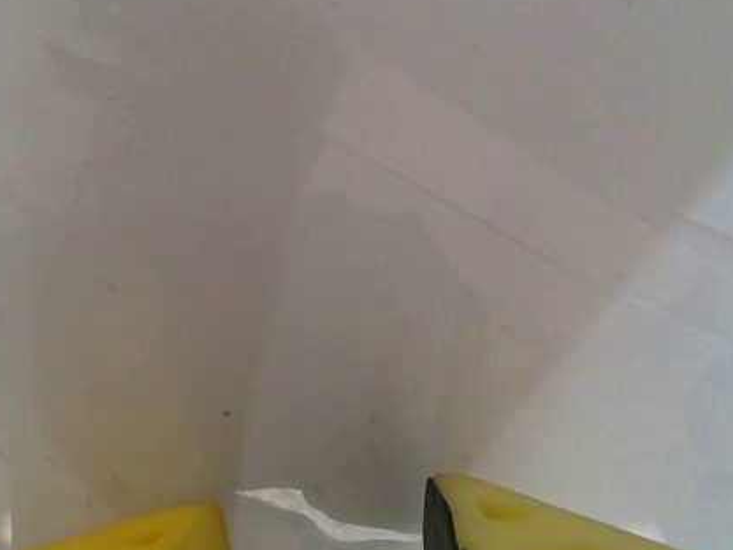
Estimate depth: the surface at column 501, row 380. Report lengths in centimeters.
9.5 centimeters

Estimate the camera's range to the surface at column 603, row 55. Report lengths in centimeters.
8.5 centimeters

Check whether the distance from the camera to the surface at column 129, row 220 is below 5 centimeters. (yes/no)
No

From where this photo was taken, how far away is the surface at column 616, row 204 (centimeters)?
9.1 centimeters

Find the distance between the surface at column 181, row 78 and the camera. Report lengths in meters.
0.075 meters

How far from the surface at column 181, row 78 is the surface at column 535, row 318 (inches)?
2.1 inches

